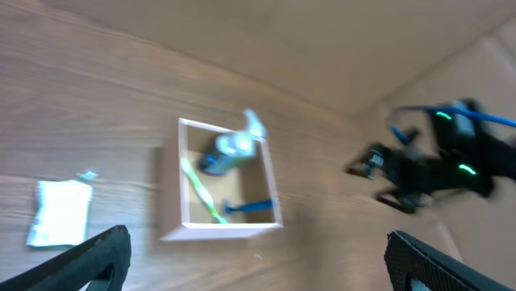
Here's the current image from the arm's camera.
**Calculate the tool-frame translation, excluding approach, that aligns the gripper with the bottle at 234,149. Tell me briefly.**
It's 46 mm left and 149 mm down.

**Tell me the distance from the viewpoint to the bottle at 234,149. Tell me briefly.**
I'd say 492 mm.

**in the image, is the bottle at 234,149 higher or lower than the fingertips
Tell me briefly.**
In the image, the bottle at 234,149 appears higher than the fingertips.

